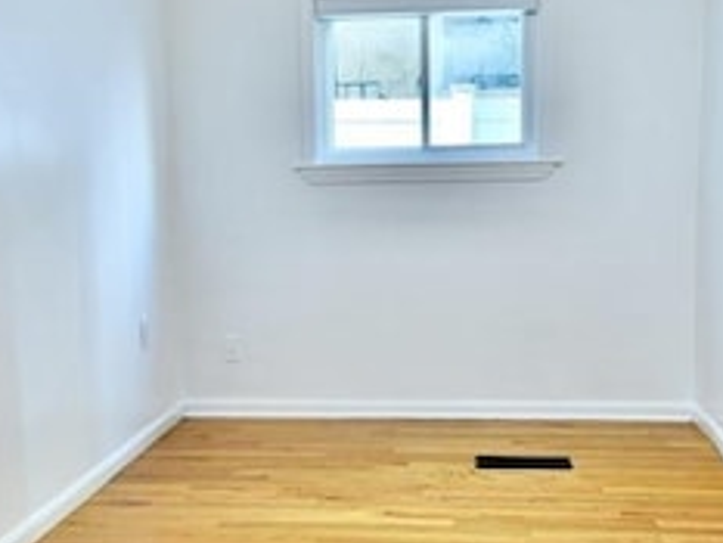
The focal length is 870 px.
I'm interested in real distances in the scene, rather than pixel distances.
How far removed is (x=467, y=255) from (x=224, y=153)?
116 centimetres

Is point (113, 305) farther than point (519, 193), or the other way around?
point (519, 193)

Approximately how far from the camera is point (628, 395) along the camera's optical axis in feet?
12.4

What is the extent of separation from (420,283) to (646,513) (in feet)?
4.94

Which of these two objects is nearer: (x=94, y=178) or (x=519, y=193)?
(x=94, y=178)

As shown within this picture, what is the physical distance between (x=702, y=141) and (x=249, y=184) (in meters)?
1.92

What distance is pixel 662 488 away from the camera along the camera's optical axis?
291 centimetres

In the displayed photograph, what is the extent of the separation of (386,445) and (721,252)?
1.50 meters

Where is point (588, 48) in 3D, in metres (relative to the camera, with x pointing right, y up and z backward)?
(0.94, 0.92, -3.71)

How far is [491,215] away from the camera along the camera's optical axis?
3805mm

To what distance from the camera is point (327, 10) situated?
3.81 m

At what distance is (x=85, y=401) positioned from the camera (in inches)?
114

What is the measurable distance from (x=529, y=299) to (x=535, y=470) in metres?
0.90

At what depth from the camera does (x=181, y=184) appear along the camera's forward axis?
3.91 metres

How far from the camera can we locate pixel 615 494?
2856 mm

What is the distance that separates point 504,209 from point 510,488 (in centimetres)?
133

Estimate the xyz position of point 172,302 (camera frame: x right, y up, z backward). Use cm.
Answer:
(-84, -15, -385)

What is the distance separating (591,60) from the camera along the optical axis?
12.2 ft

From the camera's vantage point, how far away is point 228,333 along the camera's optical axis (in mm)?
3954

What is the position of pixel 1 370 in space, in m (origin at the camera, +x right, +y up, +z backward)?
(-0.97, -0.27, -2.32)

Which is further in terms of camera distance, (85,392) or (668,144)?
(668,144)
